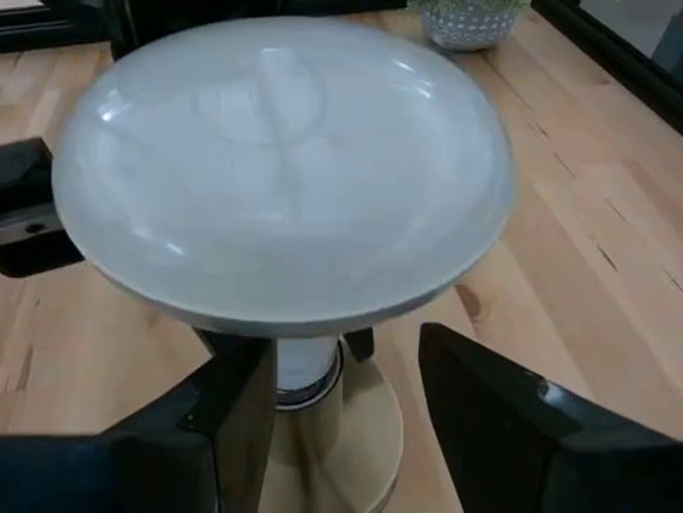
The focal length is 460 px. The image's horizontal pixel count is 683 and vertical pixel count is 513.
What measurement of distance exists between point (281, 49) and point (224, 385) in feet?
0.249

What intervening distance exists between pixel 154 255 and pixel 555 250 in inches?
10.87

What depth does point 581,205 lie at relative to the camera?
325 mm

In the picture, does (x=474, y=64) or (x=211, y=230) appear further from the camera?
(x=474, y=64)

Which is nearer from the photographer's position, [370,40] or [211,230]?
[211,230]

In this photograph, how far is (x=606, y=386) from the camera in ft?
0.785

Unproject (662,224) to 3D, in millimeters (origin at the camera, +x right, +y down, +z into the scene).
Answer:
(206, -21, 314)

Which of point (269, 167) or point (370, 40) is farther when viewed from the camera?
point (370, 40)

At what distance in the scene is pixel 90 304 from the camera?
0.869 ft

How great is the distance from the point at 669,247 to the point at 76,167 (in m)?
0.333

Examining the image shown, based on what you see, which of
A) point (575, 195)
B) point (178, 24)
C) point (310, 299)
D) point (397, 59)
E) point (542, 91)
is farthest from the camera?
point (542, 91)

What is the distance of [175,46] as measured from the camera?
105mm

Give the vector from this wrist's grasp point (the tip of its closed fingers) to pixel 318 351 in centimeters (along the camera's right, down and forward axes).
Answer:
(-0.8, 0.5, 1.2)

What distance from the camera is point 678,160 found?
0.358 meters

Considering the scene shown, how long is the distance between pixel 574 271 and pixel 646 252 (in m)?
0.050

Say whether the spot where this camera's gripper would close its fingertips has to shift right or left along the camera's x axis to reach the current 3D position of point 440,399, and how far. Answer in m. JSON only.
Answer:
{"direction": "right", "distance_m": 0.018}

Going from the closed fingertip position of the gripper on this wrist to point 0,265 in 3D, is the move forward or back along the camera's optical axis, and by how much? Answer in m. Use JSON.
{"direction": "forward", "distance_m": 0.040}

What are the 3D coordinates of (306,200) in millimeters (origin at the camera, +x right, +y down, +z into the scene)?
(-6, -10, 81)

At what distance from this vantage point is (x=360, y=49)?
0.108 metres

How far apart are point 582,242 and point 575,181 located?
0.061 meters

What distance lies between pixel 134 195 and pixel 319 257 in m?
0.036

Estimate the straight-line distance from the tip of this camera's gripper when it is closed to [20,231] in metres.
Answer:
0.112

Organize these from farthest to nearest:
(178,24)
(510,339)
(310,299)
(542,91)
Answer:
(542,91)
(510,339)
(178,24)
(310,299)

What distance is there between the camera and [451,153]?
9.0 centimetres

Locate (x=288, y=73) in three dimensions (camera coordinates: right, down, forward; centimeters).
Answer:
(-1.2, -4.0, 10.0)

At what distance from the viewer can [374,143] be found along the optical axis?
0.297 feet

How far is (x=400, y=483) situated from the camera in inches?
8.11
